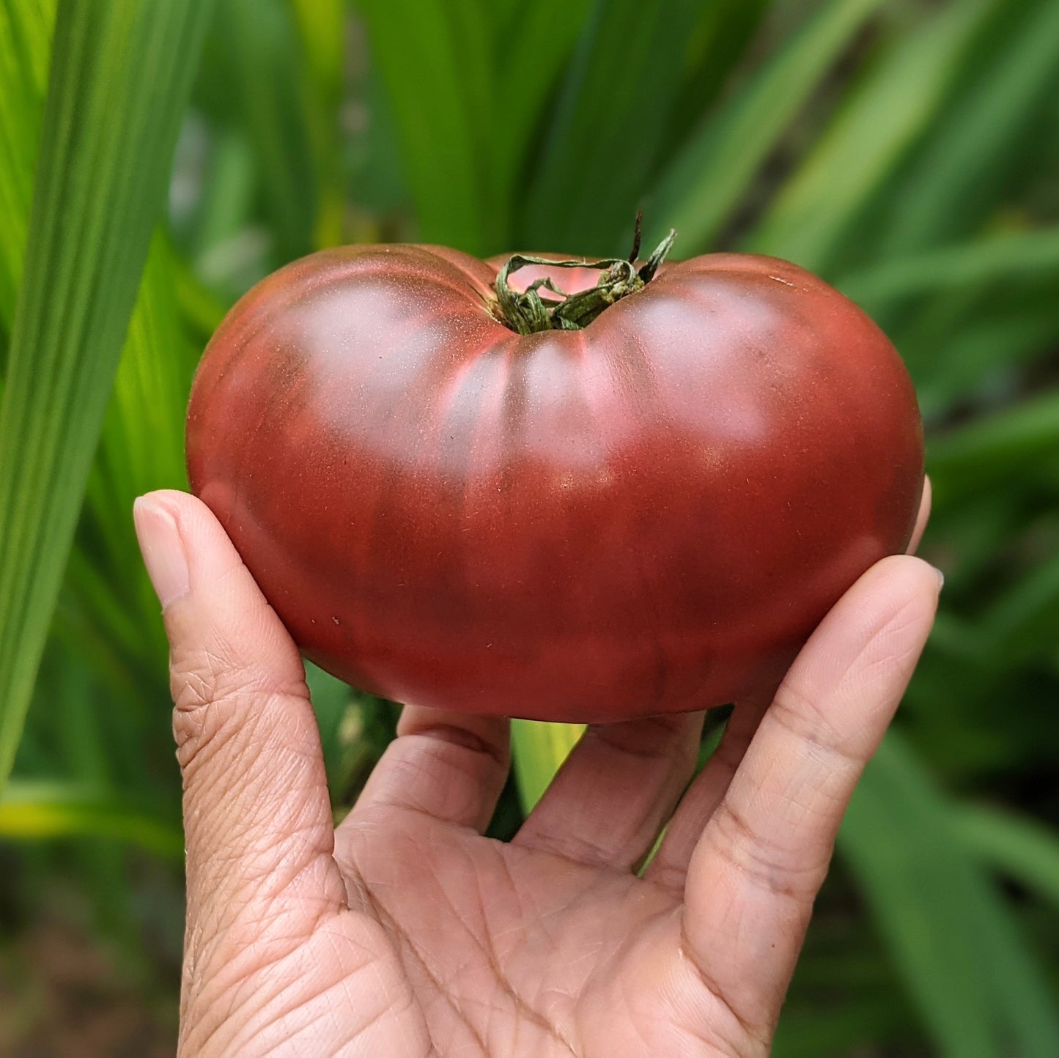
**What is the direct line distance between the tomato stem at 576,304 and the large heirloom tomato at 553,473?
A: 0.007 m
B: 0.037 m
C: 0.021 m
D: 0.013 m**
B: 0.037 m

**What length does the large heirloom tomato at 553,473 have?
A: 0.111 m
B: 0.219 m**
A: 0.111 m

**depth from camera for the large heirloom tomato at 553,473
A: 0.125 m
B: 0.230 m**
B: 0.230 m

